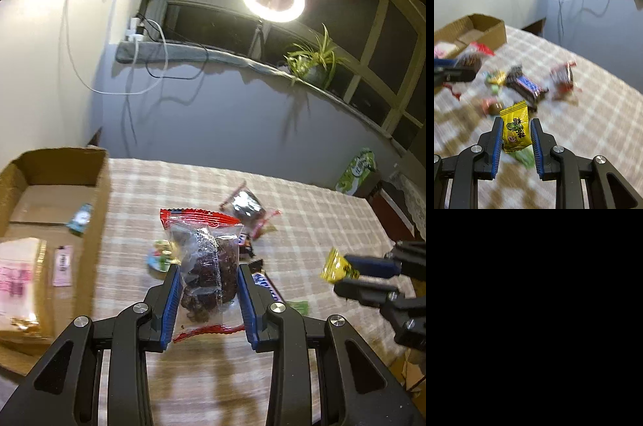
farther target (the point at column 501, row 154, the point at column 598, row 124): The point at column 598, row 124.
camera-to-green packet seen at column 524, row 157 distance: 19.2 cm.
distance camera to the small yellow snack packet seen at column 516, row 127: 11.4 cm.
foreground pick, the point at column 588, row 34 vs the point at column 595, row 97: The point at column 595, row 97.
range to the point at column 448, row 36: 32.8 cm.
